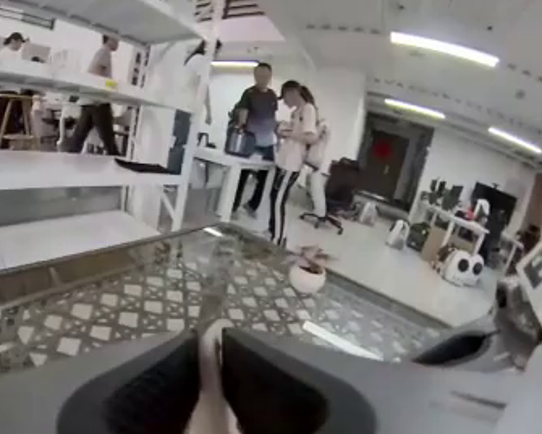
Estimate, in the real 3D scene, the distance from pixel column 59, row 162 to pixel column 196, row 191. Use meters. roughly 1.721 m
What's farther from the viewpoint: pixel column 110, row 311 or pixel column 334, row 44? pixel column 334, row 44
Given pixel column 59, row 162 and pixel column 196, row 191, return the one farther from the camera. pixel column 196, row 191
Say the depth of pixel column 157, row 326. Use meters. roughly 0.264 m
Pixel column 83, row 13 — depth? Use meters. roughly 0.791 m
